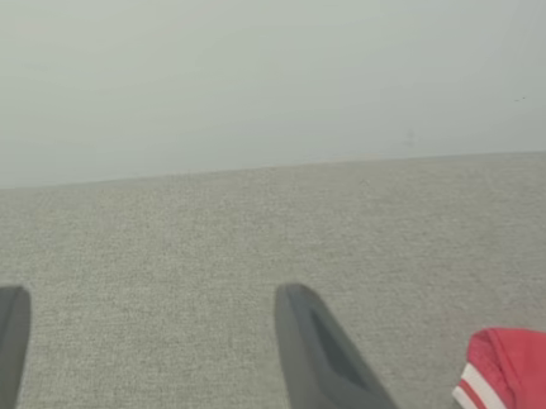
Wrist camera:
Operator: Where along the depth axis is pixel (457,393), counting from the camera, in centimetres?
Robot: About 24.5 cm.
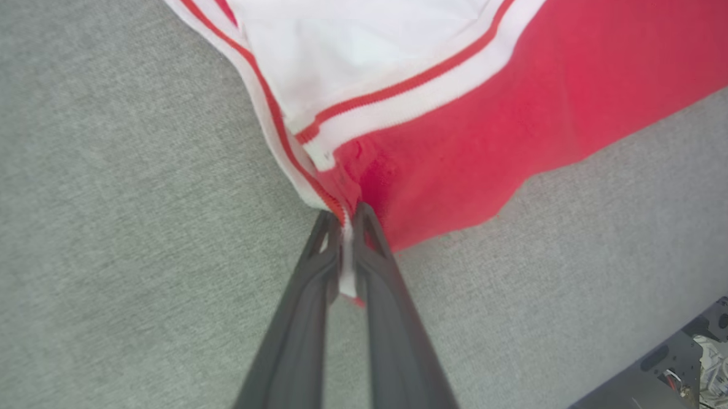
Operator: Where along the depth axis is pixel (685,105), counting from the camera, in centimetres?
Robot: About 14.6 cm.
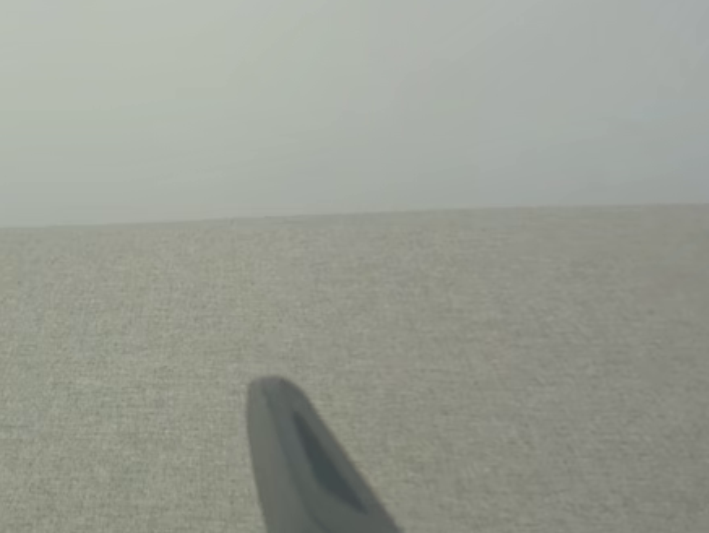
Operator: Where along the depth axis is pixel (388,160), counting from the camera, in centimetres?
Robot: About 68.3 cm.
